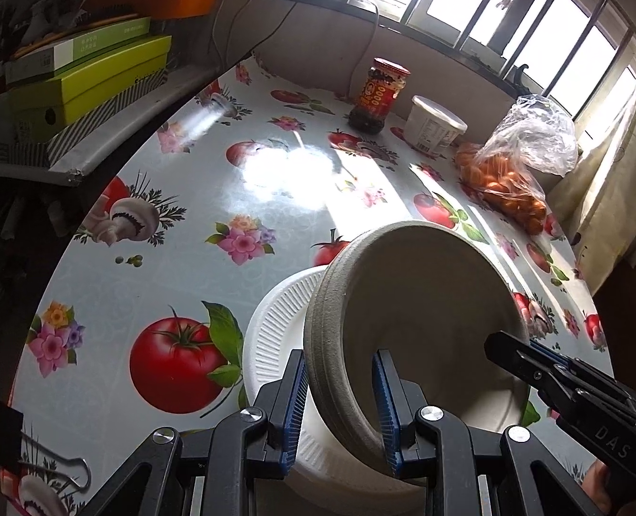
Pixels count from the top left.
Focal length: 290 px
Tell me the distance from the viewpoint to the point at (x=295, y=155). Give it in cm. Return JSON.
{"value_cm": 36}
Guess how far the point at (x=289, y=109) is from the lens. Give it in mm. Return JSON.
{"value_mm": 465}
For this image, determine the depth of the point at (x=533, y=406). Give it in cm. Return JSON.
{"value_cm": 22}
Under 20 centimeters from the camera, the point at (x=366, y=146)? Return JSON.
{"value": false}
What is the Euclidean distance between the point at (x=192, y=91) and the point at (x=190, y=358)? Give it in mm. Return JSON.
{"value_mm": 546}
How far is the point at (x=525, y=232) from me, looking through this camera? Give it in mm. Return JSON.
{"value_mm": 465}
